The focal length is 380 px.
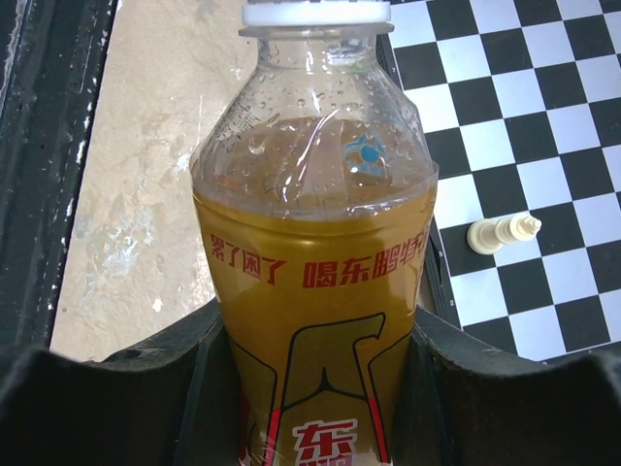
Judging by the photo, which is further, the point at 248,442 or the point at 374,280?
the point at 248,442

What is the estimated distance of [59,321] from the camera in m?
0.27

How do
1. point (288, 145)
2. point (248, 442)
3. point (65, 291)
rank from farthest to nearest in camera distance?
point (65, 291) → point (248, 442) → point (288, 145)

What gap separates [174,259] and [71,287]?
0.08 meters

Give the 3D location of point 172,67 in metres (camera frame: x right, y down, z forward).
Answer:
(-0.116, -0.136, 0.300)

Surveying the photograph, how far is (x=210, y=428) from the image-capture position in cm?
8.4

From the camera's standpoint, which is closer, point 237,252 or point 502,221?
point 237,252

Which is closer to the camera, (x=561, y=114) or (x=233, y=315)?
(x=233, y=315)

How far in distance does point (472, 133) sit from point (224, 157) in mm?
258

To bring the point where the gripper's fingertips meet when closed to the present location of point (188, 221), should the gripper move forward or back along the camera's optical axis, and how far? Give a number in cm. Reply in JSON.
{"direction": "forward", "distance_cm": 13.7}

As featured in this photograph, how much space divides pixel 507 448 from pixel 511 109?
0.30 meters

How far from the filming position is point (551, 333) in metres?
0.27

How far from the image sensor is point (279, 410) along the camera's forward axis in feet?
0.29

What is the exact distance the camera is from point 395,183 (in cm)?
7.3

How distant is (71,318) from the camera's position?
274mm

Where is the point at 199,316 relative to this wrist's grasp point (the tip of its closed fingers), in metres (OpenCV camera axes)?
(-0.030, 0.003, -0.048)

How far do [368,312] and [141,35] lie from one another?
32.3 centimetres

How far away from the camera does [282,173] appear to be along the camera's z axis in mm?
69

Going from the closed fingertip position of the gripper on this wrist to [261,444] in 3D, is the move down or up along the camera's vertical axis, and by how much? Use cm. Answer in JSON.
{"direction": "down", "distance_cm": 3.4}

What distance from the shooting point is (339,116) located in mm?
72

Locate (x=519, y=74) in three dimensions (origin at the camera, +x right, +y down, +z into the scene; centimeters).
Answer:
(15.6, -12.8, 29.3)

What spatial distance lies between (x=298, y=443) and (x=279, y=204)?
0.06 m

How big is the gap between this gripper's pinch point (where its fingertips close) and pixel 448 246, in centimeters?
15.8

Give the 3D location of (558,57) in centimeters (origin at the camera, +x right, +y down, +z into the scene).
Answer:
(18.9, -14.3, 29.7)

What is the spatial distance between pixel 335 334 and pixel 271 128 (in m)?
0.04

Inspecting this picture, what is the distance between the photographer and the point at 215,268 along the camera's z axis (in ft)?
0.26

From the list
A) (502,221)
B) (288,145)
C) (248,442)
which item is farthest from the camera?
(502,221)
